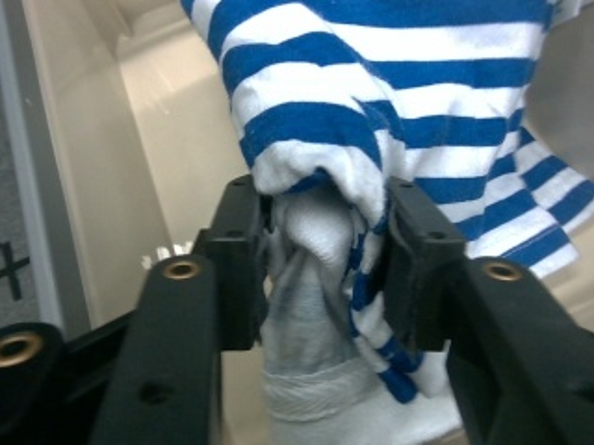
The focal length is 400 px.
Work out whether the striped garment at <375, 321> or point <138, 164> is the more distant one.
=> point <138, 164>
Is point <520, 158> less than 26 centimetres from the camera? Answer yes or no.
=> yes
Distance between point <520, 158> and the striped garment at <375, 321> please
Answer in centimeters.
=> 12.9
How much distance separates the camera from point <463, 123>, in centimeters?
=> 13.3
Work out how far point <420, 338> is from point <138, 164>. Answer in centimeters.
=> 14.4
